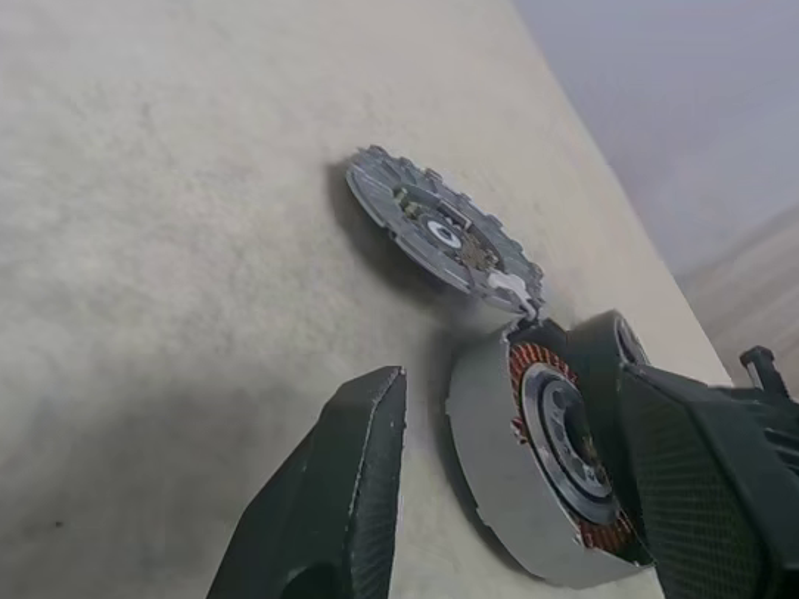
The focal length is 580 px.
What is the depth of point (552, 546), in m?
0.16
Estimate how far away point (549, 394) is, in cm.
18.7
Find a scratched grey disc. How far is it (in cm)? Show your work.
Pixel: (459, 242)
Opposite edges: (351, 161), (542, 304)
Apparent span = √((542 - 351)² + (304 - 161)²) = 239 px
Real span ≈ 8.1 cm
Distance = focal length × real span / apparent span = 580 × 8.1 / 239 = 19.7 cm
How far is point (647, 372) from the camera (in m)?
0.10
